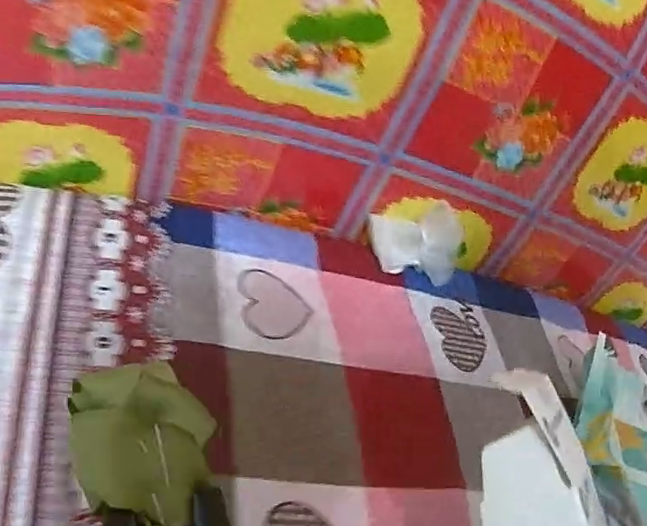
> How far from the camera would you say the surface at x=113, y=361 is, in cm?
The camera is 25.9 cm from the surface at x=113, y=361.
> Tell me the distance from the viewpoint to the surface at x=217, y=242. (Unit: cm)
About 35.2 cm.
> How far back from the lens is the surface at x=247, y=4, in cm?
The camera is 27.3 cm from the surface at x=247, y=4.
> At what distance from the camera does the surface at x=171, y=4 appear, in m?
The surface at x=171, y=4 sits about 0.262 m away.
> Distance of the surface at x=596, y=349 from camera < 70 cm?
Yep
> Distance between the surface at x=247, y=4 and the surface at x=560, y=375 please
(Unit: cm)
Just about 35.7 cm.
